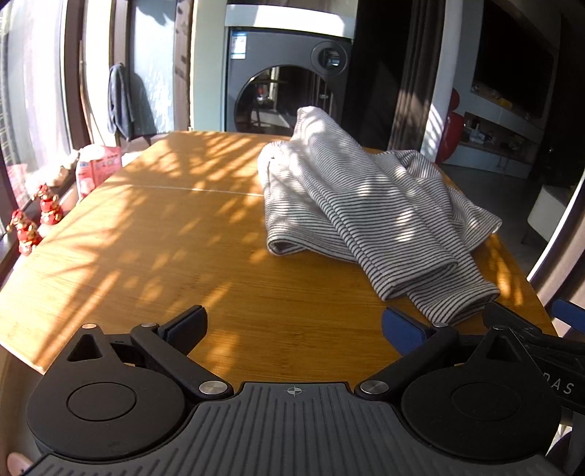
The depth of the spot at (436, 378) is 6cm.
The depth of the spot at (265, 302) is 20cm.
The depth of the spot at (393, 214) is 27cm.
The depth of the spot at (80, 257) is 21cm.
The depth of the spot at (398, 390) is 6cm.
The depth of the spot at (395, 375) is 7cm.
